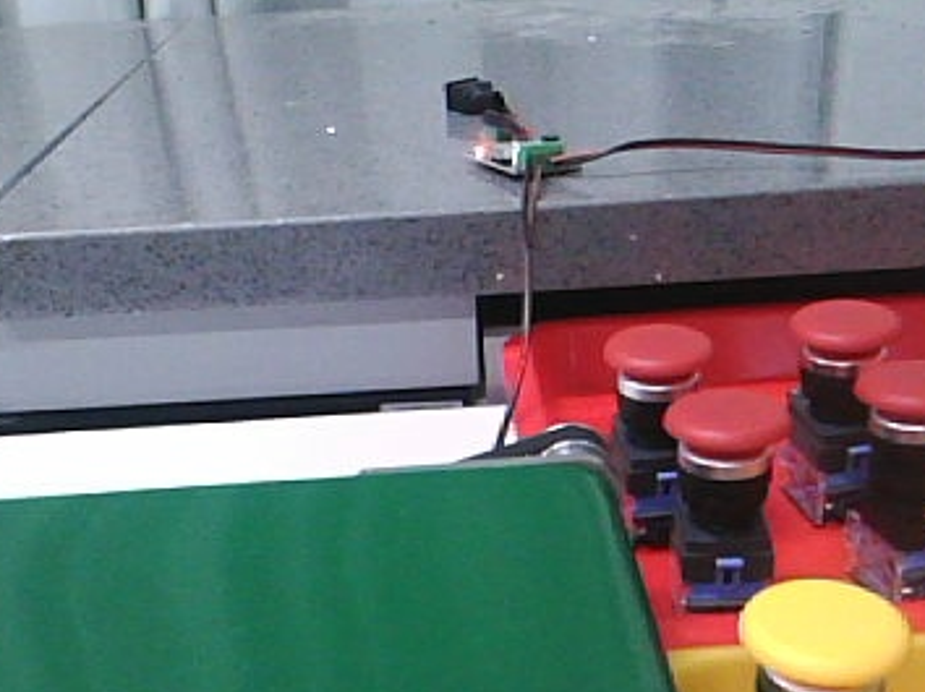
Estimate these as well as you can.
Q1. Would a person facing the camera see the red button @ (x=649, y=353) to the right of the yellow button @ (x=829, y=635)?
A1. Yes

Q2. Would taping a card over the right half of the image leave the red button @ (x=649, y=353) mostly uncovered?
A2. No

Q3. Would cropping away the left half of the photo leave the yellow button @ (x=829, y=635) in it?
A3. Yes

